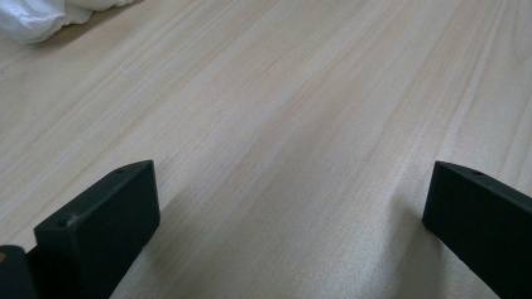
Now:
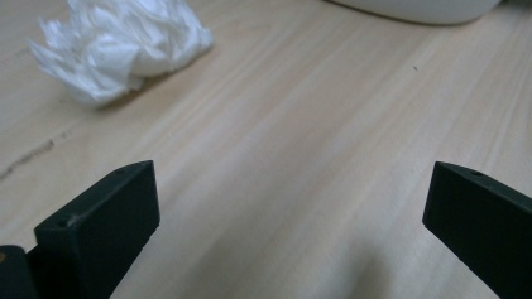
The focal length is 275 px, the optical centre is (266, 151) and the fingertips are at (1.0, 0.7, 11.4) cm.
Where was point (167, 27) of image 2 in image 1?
out of view
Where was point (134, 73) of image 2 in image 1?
[74, 3]
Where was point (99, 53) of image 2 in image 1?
out of view
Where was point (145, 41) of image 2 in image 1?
out of view
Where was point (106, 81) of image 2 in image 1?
[38, 5]
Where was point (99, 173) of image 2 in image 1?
[37, 112]
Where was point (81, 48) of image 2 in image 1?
out of view
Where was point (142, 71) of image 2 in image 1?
[85, 2]
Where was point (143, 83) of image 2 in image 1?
[90, 17]
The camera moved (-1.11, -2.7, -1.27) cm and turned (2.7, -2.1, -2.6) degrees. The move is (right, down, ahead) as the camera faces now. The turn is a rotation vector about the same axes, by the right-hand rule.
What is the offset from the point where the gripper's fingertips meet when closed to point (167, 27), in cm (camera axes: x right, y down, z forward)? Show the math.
In image 1: out of view, so can't triangulate
Depth: about 14.3 cm
Right of the camera = (x - centre x) * depth / focal length = (167 - 266) * 14.3 / 275 = -5.1 cm
Down from the camera = (y - centre y) * depth / focal length = (27 - 151) * 14.3 / 275 = -6.4 cm
From the fingertips = (right, down, depth) - fingertips = (-5.1, -6.4, 14.3) - (1.0, 0.7, 11.4) = (-6.1, -7.1, 2.9) cm
Between the fingers? no
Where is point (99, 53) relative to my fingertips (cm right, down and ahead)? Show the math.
In image 1: out of view, so can't triangulate
Depth: about 12.9 cm
Right of the camera = (x - centre x) * depth / focal length = (99 - 266) * 12.9 / 275 = -7.8 cm
Down from the camera = (y - centre y) * depth / focal length = (53 - 151) * 12.9 / 275 = -4.6 cm
From the fingertips = (right, down, depth) - fingertips = (-7.8, -4.6, 12.9) - (1.0, 0.7, 11.4) = (-8.8, -5.3, 1.5) cm
Between the fingers? no
